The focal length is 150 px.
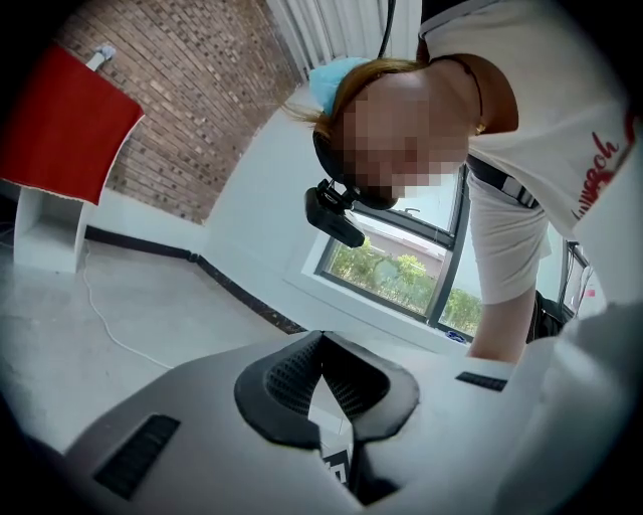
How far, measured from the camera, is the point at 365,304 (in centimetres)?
78.0

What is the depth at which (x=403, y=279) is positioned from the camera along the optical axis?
109.3 centimetres

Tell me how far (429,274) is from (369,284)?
0.487m

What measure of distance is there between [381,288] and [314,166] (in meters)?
1.053

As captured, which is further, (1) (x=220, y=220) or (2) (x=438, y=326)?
(1) (x=220, y=220)

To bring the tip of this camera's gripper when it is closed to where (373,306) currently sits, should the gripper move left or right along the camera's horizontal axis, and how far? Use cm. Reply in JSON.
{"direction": "right", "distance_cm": 25.8}

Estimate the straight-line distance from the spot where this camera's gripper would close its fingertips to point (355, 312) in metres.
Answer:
0.738

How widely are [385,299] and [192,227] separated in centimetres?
176.3

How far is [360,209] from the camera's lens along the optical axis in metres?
1.217

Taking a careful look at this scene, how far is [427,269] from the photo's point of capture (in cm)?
105.4

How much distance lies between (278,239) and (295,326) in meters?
0.564

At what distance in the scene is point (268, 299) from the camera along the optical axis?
3.044ft

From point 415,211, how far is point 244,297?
1.469m

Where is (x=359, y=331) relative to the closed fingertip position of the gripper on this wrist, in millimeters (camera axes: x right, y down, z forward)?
(180, 357, 651)

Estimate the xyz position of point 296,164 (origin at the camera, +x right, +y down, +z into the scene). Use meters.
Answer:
(-0.217, -0.719, 1.078)

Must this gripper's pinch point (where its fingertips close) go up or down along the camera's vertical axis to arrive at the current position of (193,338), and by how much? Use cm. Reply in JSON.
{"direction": "down", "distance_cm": 28.1}

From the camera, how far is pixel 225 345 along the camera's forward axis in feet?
1.730

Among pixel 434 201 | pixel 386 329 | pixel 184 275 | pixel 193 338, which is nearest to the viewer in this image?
pixel 193 338

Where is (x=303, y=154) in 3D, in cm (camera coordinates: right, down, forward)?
(-16.5, -81.5, 108.2)

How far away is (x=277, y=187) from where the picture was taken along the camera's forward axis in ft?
3.541

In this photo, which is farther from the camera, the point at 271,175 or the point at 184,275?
the point at 271,175

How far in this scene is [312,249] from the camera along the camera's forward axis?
0.943 metres

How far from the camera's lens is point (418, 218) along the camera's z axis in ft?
3.599

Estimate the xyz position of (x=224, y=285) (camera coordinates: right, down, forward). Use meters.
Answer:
(-0.775, 0.228, 1.044)

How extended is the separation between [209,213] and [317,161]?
3.756ft

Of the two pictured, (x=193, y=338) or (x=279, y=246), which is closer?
(x=193, y=338)

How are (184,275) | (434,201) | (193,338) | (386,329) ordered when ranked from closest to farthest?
1. (193,338)
2. (386,329)
3. (184,275)
4. (434,201)
